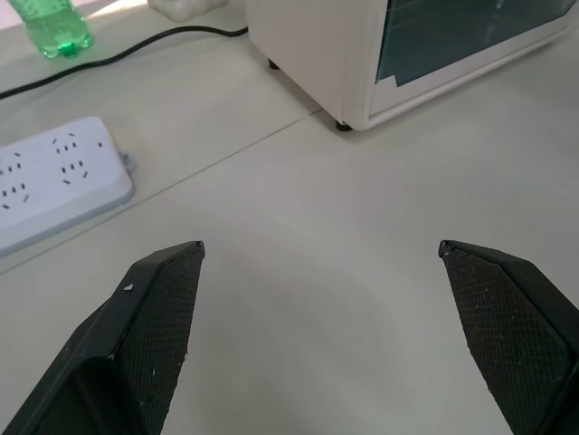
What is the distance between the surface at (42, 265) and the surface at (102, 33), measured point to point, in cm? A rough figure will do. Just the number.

33

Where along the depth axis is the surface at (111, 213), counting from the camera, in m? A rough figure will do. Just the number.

0.27

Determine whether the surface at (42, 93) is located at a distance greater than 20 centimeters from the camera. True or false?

true

